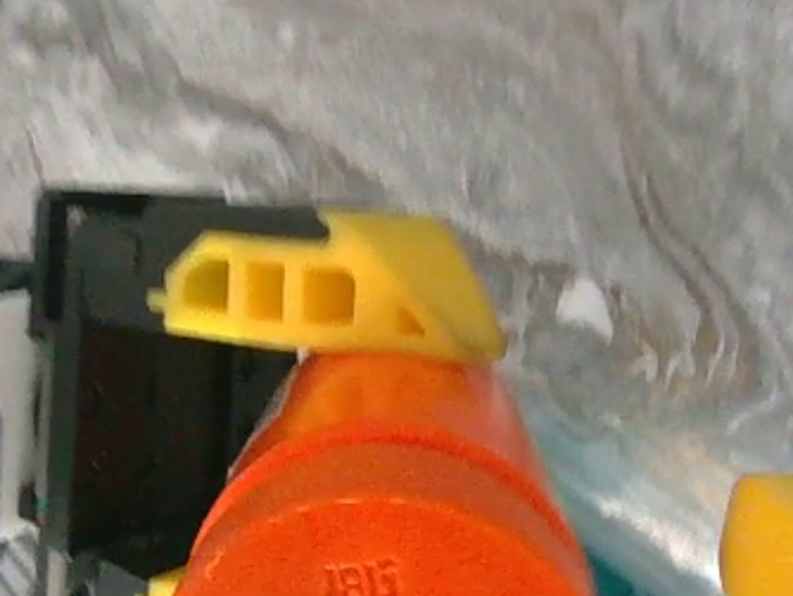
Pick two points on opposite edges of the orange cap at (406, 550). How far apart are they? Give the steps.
Real size ≈ 4.2 cm
Opposite edges: (193, 550), (580, 550)
Size in pixels = 580 - 193 = 387 px
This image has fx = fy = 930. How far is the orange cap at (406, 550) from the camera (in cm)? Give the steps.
Distance from the camera = focal length * real size / size in pixels = 930 * 4.2 / 387 = 10.1 cm
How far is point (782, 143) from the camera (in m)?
0.251
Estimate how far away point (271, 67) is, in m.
0.416
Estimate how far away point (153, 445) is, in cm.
20.8
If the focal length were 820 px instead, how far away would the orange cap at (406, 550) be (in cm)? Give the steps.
Distance from the camera = focal length * real size / size in pixels = 820 * 4.2 / 387 = 8.9 cm
